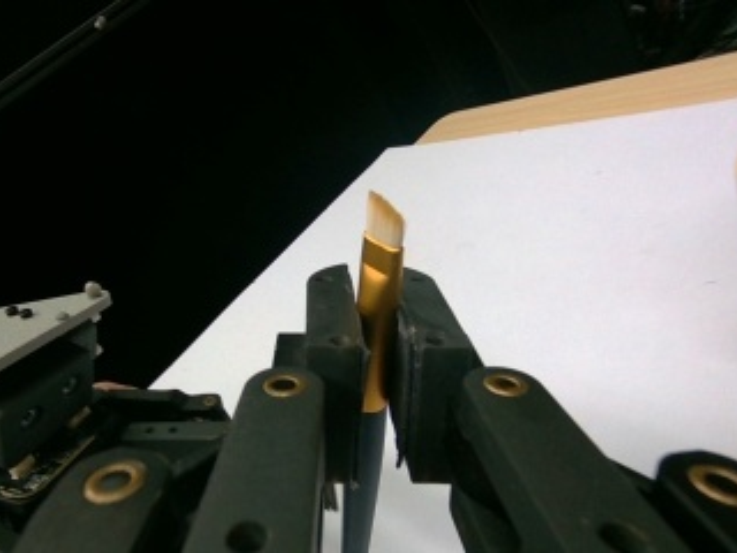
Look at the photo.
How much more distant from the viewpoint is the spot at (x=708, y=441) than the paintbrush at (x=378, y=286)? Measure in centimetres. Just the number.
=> 11.1
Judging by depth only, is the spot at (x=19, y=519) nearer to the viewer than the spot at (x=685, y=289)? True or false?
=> True
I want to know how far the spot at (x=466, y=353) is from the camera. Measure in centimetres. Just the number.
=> 7.7
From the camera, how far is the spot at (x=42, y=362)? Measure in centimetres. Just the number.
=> 16.8
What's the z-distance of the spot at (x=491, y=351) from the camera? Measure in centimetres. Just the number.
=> 29.4
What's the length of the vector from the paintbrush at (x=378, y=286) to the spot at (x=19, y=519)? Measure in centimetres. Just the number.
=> 16.1
